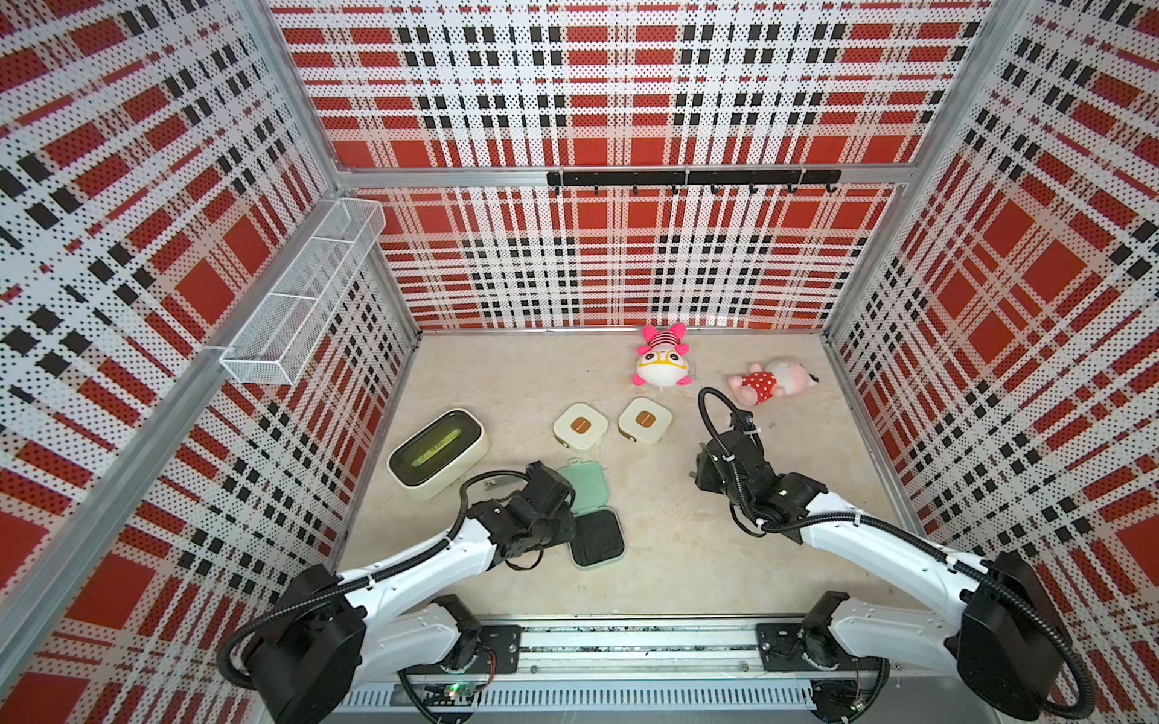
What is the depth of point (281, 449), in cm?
77.6
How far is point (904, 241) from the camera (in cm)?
98.4
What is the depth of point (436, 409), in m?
1.085
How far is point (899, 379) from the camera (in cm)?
100.7
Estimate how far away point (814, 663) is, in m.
0.723
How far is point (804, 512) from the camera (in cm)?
56.0
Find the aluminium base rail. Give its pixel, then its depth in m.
(562, 669), 0.742 m
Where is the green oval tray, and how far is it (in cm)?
(444, 450), 93.5 cm
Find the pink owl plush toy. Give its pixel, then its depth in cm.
(662, 363), 107.3 cm
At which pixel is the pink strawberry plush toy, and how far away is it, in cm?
(780, 377), 104.2 cm
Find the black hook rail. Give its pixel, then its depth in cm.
(556, 178), 89.3 cm
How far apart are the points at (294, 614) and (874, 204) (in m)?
1.222
